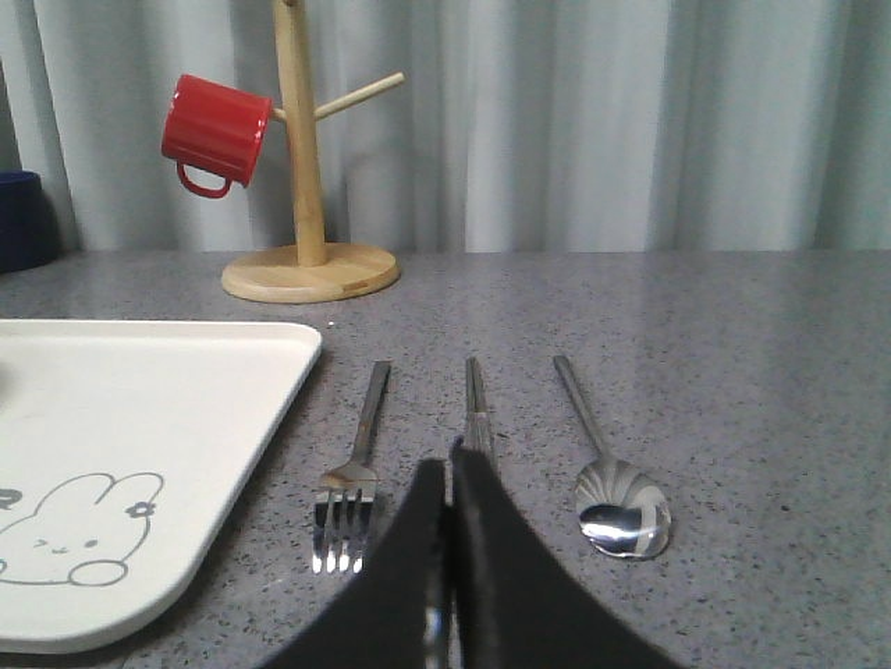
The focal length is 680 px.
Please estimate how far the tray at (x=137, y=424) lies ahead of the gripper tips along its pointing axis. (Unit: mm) 211 mm ahead.
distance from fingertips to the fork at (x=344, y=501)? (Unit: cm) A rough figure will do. The fingertips are 16 cm from the fork at (x=344, y=501).
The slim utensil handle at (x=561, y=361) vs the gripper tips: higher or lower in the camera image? In the camera image, the slim utensil handle at (x=561, y=361) appears higher than the gripper tips.
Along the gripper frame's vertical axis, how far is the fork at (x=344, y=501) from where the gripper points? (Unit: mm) In the end effector's frame, the vertical correction needed to align with the fork at (x=344, y=501) is 88 mm down.
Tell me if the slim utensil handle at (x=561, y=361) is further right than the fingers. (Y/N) Y
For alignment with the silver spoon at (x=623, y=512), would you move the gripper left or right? It's right for the silver spoon at (x=623, y=512).
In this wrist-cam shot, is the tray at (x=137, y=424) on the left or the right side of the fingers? It's left for the tray at (x=137, y=424).
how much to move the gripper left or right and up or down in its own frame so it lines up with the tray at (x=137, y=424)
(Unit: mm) In the tool frame, pointing the fingers straight at the tray at (x=137, y=424) calls for a shift of 159 mm to the left and 103 mm down.
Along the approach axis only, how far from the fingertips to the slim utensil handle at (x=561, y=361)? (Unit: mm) Estimated 283 mm.
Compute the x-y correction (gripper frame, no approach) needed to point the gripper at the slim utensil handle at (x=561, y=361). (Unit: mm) The in-plane displacement from the gripper axis to the slim utensil handle at (x=561, y=361) amounts to 68 mm to the right and 100 mm down.
